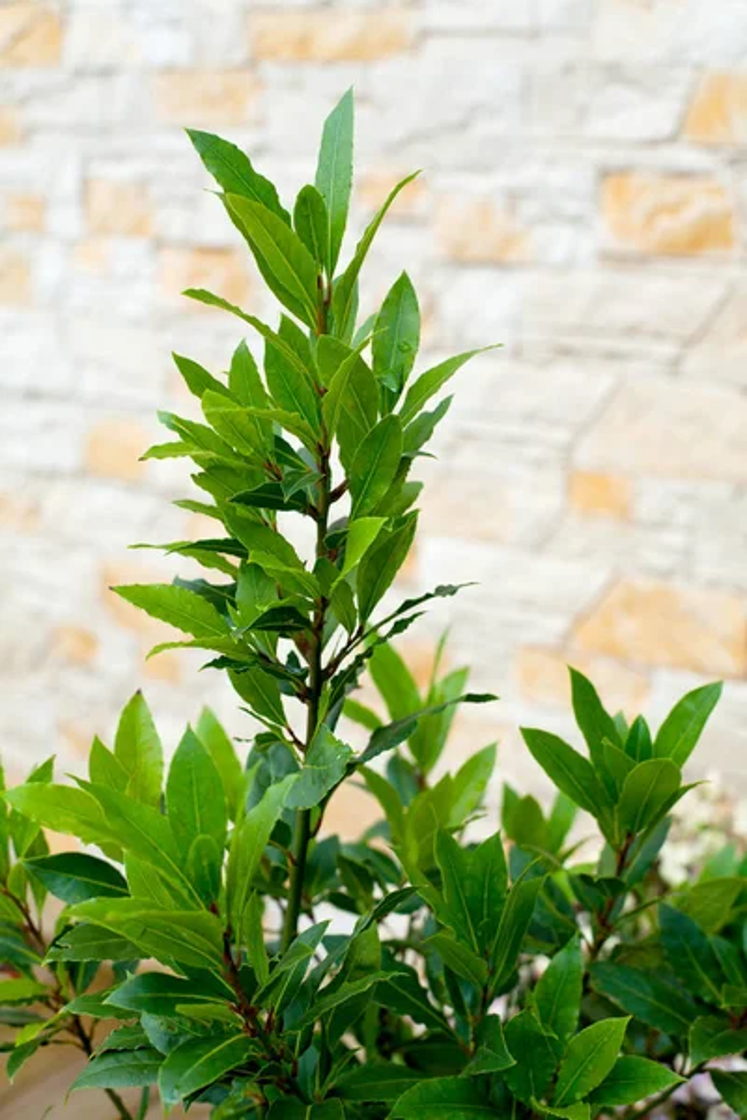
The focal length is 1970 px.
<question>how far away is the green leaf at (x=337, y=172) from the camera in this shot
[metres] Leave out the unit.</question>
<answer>0.917</answer>
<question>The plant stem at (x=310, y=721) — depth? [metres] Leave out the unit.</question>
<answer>0.939</answer>
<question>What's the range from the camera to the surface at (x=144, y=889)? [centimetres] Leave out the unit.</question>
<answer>87.4</answer>
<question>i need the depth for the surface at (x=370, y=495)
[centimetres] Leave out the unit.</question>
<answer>90.2</answer>
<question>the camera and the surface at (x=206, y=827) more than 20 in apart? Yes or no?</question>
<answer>yes</answer>
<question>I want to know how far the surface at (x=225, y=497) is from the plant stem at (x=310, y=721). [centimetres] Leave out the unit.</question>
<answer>11.5</answer>
